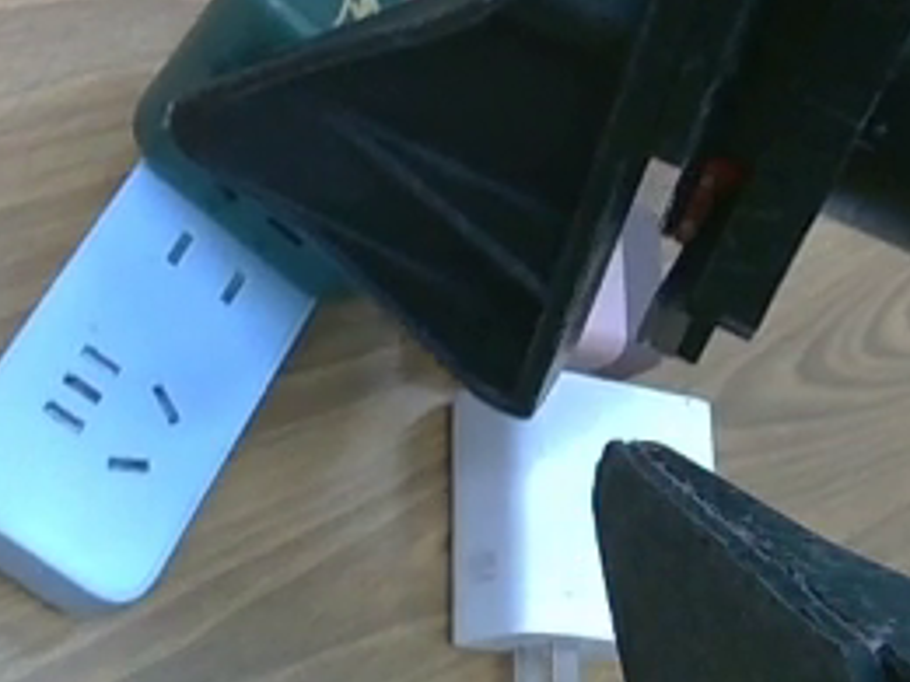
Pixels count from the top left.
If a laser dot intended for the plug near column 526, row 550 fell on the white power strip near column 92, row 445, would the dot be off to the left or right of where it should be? left
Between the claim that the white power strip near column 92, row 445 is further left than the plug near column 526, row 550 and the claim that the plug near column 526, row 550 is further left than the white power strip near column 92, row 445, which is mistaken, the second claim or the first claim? the second claim
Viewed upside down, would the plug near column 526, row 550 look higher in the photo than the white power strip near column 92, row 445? yes
